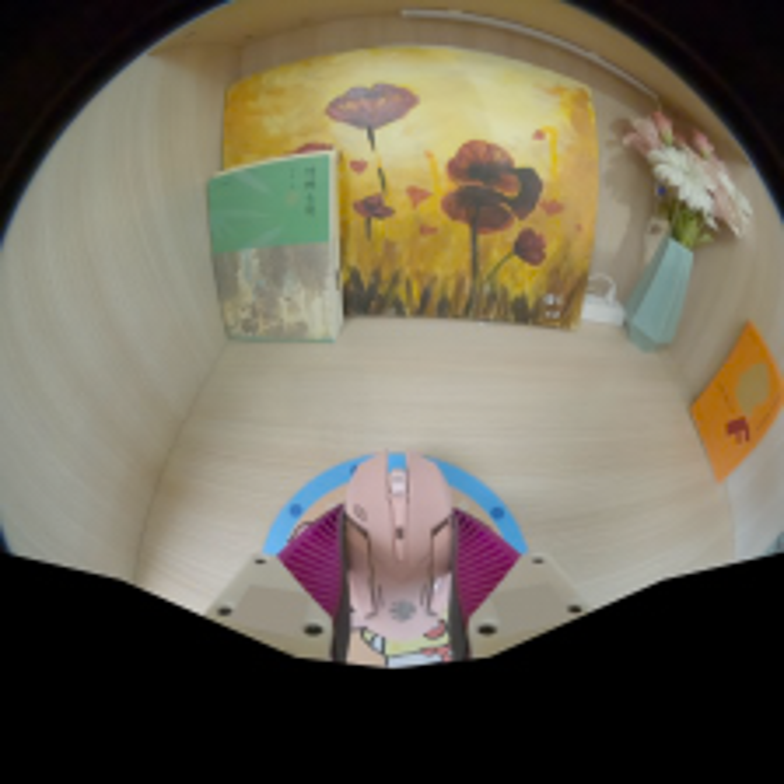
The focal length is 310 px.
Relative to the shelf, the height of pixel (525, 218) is 15.3 centimeters.
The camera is 24.7 centimeters above the shelf.
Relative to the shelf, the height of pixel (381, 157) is 21.7 centimeters.
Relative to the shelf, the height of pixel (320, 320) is 3.0 centimeters.
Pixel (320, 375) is 0.0 centimeters above the shelf.
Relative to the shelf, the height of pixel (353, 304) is 2.5 centimeters.
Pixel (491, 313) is 2.1 centimeters above the shelf.
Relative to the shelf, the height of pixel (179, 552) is 0.0 centimeters.
